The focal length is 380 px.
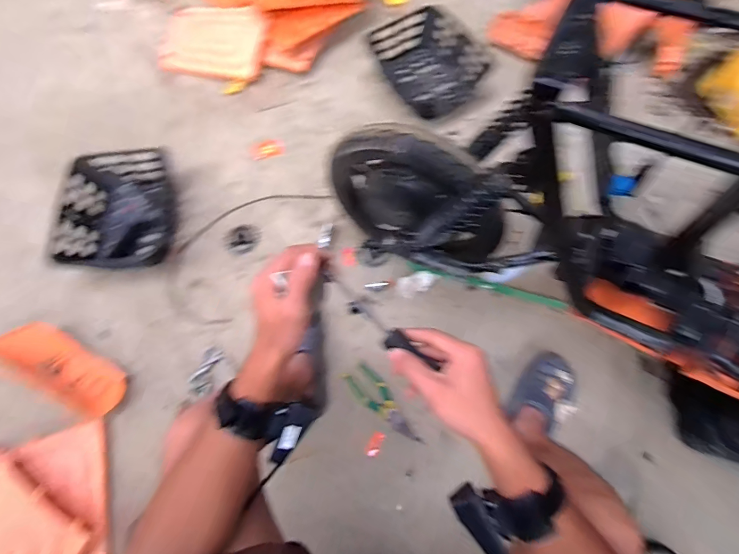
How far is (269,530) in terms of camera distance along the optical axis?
1.515 ft

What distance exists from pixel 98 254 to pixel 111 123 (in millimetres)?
522

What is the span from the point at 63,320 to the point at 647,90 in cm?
174.6

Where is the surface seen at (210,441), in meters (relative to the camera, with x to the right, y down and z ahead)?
(-0.157, 0.162, 0.372)

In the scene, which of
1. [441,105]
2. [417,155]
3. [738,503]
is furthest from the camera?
[441,105]

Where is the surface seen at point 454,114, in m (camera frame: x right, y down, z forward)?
(0.251, -0.481, 1.116)

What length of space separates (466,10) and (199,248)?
1171 millimetres

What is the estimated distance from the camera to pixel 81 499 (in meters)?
0.780

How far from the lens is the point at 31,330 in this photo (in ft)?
2.989

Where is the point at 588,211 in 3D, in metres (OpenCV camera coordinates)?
(0.386, -0.115, 0.667)

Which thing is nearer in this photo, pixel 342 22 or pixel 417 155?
pixel 417 155

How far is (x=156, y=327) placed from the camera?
95.3 centimetres

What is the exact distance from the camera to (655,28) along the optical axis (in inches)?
42.37

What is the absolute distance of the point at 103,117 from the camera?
1.208m

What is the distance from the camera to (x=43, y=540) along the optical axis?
2.437ft

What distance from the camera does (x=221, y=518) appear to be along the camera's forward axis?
36.3cm

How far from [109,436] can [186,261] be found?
0.437 metres

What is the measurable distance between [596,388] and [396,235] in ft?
1.966

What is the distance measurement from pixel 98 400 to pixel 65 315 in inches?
9.21

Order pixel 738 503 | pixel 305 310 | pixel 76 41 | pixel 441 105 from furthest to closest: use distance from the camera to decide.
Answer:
pixel 76 41 → pixel 441 105 → pixel 738 503 → pixel 305 310

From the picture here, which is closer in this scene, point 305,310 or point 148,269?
point 305,310

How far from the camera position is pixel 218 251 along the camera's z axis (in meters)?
1.003

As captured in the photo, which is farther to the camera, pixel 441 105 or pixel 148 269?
pixel 441 105
